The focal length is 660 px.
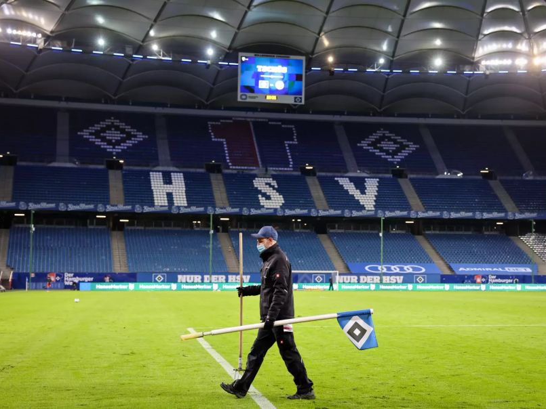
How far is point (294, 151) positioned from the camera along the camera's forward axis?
261 ft

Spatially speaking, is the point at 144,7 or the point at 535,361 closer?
the point at 535,361

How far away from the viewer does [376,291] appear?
58224mm

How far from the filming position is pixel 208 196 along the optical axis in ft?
239

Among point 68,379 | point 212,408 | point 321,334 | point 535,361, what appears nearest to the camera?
point 212,408

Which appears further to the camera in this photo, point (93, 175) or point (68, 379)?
point (93, 175)

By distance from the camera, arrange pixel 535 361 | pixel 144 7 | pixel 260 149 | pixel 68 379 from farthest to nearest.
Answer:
pixel 260 149 > pixel 144 7 > pixel 535 361 > pixel 68 379

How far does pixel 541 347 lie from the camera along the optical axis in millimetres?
15842

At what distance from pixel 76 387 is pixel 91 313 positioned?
1769cm

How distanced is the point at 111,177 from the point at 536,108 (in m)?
50.4

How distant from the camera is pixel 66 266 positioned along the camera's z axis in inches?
2486

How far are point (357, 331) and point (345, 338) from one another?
342 inches

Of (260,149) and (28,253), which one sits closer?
(28,253)

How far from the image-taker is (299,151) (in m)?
79.8

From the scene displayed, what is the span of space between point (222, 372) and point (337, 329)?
8.94 metres

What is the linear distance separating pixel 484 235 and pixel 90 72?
48040 millimetres

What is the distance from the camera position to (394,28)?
189 feet

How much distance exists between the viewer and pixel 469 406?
354 inches

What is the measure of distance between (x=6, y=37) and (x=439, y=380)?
55.3 meters

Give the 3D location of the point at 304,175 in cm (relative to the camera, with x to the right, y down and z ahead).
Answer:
(379, -342, 7883)

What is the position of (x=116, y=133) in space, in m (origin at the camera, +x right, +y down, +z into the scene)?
(-17.85, -8.16, 76.00)

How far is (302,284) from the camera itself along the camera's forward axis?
6331cm

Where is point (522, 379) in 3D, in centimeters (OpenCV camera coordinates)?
(426, 299, 1128)
